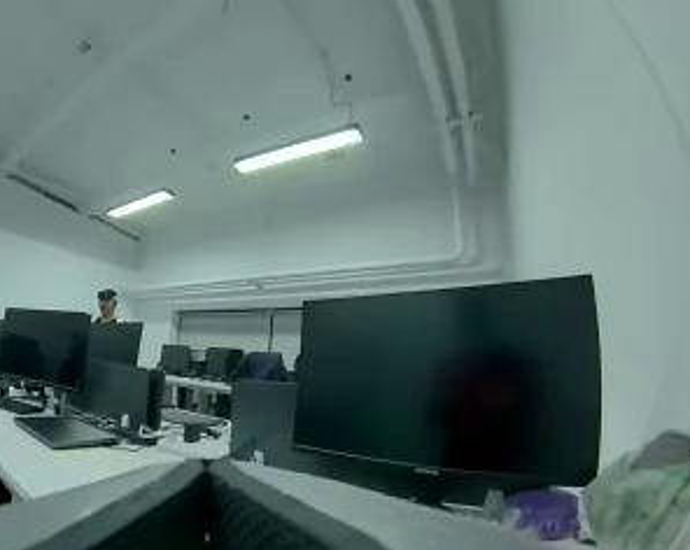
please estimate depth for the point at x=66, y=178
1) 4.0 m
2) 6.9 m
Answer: 1)
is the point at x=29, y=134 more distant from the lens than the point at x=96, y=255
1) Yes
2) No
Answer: 2)
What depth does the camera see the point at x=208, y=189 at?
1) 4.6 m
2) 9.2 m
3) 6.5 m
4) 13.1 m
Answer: 1)
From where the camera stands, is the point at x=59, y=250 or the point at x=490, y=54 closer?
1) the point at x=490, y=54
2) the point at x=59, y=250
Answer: 1)
